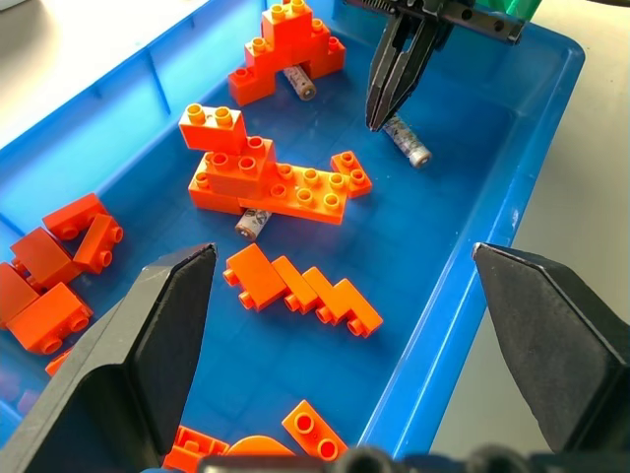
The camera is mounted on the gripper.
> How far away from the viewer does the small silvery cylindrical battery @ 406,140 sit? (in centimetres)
24.2 centimeters
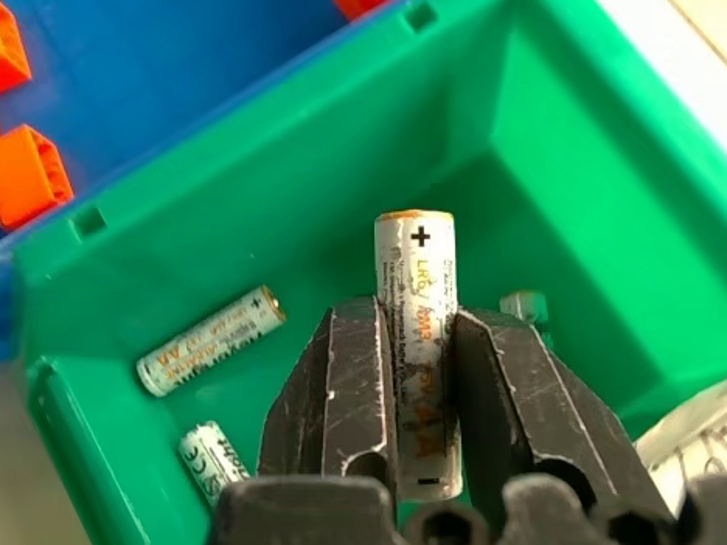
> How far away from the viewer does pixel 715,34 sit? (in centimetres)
21.5 centimeters
